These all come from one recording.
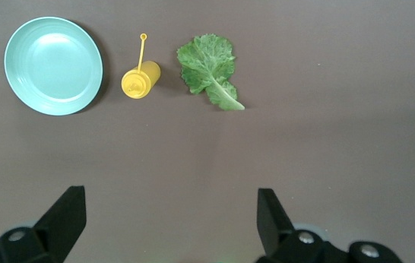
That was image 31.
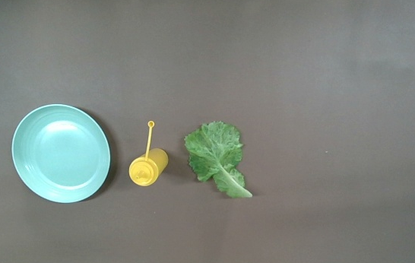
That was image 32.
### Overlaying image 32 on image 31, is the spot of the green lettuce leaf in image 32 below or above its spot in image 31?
below

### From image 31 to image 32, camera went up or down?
up

